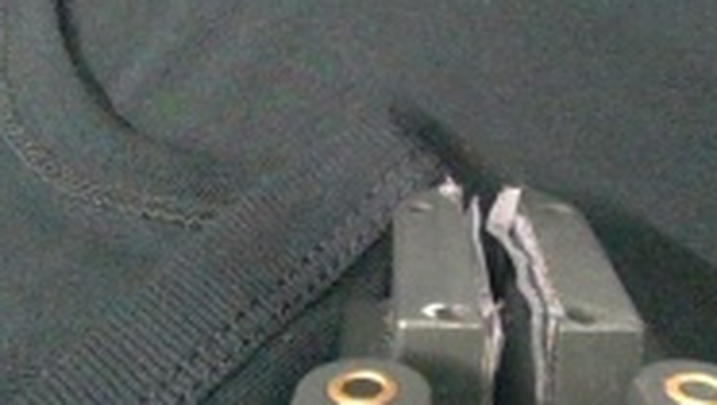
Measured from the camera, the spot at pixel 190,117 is one hundred thirty millimetres away.
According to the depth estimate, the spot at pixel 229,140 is one hundred twenty-four millimetres from the camera.
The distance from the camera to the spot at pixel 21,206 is one hundred twenty-four millimetres.
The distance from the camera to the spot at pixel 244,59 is one hundred thirty-seven millimetres.
